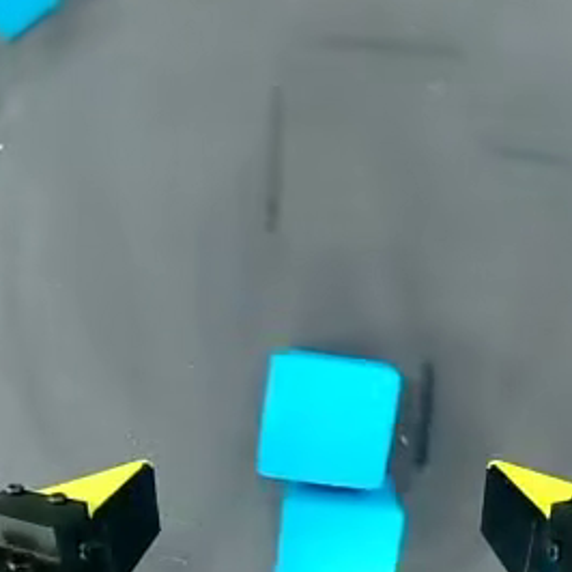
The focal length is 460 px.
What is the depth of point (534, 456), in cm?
13.2
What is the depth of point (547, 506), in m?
0.072
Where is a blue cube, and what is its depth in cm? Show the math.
Location: (330, 411)
Edges: (262, 411), (395, 429)
Size in the image = √((395 − 262)² + (429 − 411)²) = 134 px
Real size ≈ 3.0 cm
Depth = focal length × real size / size in the image = 460 × 3.0 / 134 = 10.3 cm
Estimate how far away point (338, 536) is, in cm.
9.9
